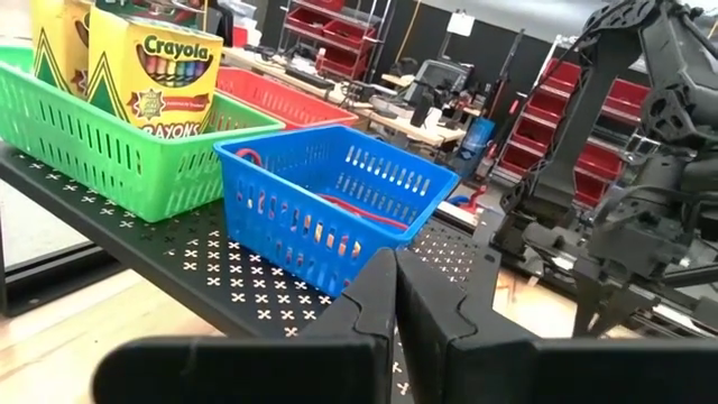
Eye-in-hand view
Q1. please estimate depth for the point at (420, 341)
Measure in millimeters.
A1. I'd say 75mm.

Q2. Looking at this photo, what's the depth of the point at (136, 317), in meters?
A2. Estimated at 0.31m.

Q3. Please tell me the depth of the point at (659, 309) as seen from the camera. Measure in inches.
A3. It's roughly 24in from the lens.

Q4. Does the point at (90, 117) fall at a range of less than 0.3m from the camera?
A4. yep

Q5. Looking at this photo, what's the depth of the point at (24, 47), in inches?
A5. Looks like 9in.

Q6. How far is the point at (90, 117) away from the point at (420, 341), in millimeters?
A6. approx 196mm

